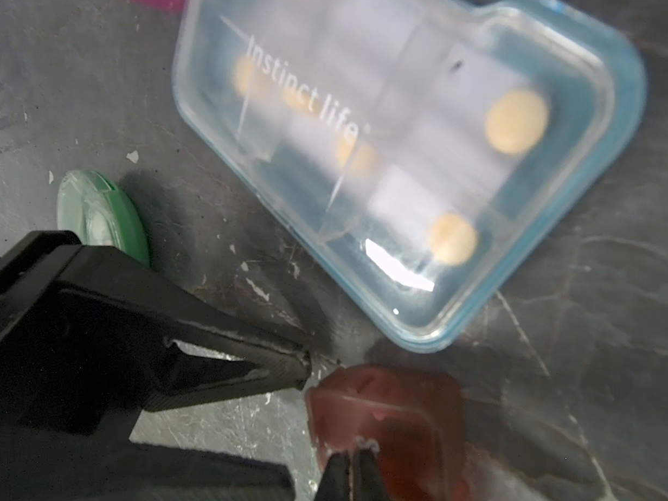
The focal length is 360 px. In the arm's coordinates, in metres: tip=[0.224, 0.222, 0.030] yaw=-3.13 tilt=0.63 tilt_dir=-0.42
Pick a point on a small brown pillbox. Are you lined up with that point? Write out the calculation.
Small brown pillbox: at (396, 432)
Where the gripper would land if lowered straight down: (399, 415)
Gap right in the picture ≈ 0.010 m
Gap up in the picture ≈ 0.011 m (measured parallel to the ground, though from here the point appears below the landing spot)
Picture right, in the arm's axes = (cos(yaw), sin(yaw)) = (cos(-3.13), sin(-3.13)) = (-1.000, -0.012)
Picture up, in the arm's axes = (-sin(yaw), cos(yaw)) = (0.012, -1.000)
Move = gap right × picture right + gap up × picture up = 0.010 × (-1.000, -0.012) + 0.011 × (0.012, -1.000) = (-0.010, -0.011) m
New position = tip + move = (0.224, 0.222) + (-0.010, -0.011) = (0.214, 0.211) m
Length of the move = √((-0.010)² + (-0.011)²) = 0.015 m
Lined up (within 0.02 m)? 0.015 < 0.02, so yes
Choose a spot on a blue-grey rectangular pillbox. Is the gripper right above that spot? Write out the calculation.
Blue-grey rectangular pillbox: at (403, 152)
Where the gripper would land if lowered straight down: (399, 415)
Gap right in the picture ≈ 0.004 m
Gap up in the picture ≈ 0.075 m
Picture right, in the arm's axes = (cos(yaw), sin(yaw)) = (cos(-3.13), sin(-3.13)) = (-1.000, -0.012)
Picture up, in the arm's axes = (-sin(yaw), cos(yaw)) = (0.012, -1.000)
Move = gap right × picture right + gap up × picture up = 0.004 × (-1.000, -0.012) + 0.075 × (0.012, -1.000) = (-0.003, -0.075) m
New position = tip + move = (0.224, 0.222) + (-0.003, -0.075) = (0.221, 0.147) m
Length of the move = √((-0.003)² + (-0.075)²) = 0.075 m
Lined up (within 0.02 m)? 0.075 ≥ 0.02, so no
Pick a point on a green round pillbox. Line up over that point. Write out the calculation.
Green round pillbox: at (104, 212)
Where the gripper would land if lowered straight down: (399, 415)
Gap right in the picture ≈ -0.144 m
Gap up in the picture ≈ 0.054 m
Picture right, in the arm's axes = (cos(yaw), sin(yaw)) = (cos(-3.13), sin(-3.13)) = (-1.000, -0.012)
Picture up, in the arm's axes = (-sin(yaw), cos(yaw)) = (0.012, -1.000)
Move = gap right × picture right + gap up × picture up = -0.144 × (-1.000, -0.012) + 0.054 × (0.012, -1.000) = (0.145, -0.052) m
New position = tip + move = (0.224, 0.222) + (0.145, -0.052) = (0.369, 0.170) m
Length of the move = √(0.145² + (-0.052)²) = 0.154 m
Lined up to begin with (within 0.02 m)? 0.154 ≥ 0.02, so no
